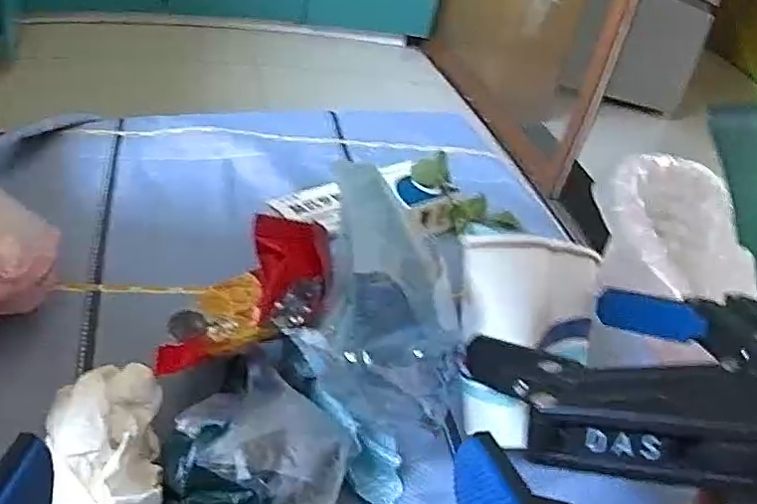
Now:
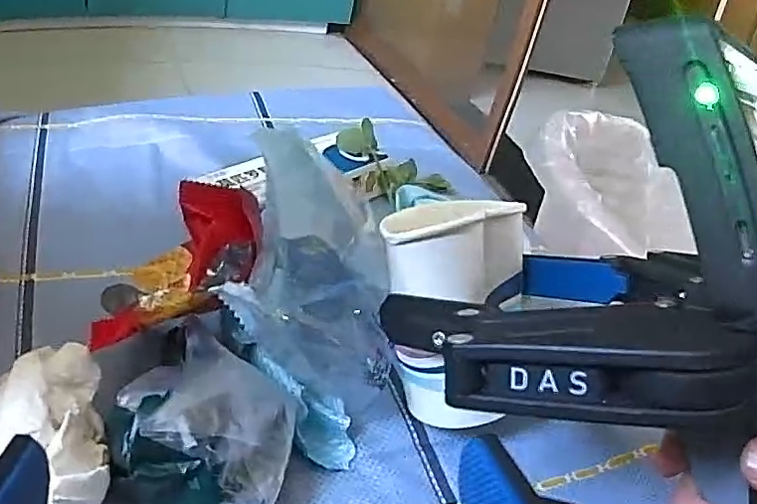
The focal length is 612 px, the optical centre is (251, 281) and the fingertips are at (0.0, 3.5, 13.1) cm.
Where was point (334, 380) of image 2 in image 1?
[390, 420]
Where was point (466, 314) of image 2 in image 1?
[547, 368]
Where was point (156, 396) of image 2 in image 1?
[215, 425]
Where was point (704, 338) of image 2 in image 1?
out of view
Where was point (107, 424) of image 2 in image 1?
[164, 446]
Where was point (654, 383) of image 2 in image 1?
[717, 452]
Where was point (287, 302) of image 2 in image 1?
[353, 343]
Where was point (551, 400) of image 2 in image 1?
[625, 462]
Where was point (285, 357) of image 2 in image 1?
[346, 396]
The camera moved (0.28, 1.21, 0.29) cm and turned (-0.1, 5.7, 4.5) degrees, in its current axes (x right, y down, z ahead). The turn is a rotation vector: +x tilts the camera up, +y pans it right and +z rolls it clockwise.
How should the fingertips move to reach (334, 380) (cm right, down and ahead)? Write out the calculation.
Same point in image 1: (390, 420)
Lens distortion: too large to triangulate
Depth ≈ 24.3 cm
Right of the camera = (x − centre x) × depth ÷ focal length = (334 − 251) × 24.3 ÷ 612 = 3.3 cm
Down from the camera = (y − centre y) × depth ÷ focal length = (380 − 281) × 24.3 ÷ 612 = 3.9 cm
Offset = (right, down, depth) − fingertips = (3.3, 3.9, 24.3) − (0.0, 3.5, 13.1) = (3.3, 0.4, 11.2) cm
Would closing now pinch that exact spot? no
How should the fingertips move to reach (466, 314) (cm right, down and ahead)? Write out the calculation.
Same point in image 1: (547, 368)
Lens distortion: too large to triangulate
Depth ≈ 17.8 cm
Right of the camera ≈ 6.5 cm
Down from the camera ≈ 1.0 cm
Offset = (right, down, depth) − fingertips = (6.5, 1.0, 17.8) − (0.0, 3.5, 13.1) = (6.5, -2.5, 4.7) cm
Would closing now pinch that exact spot? no
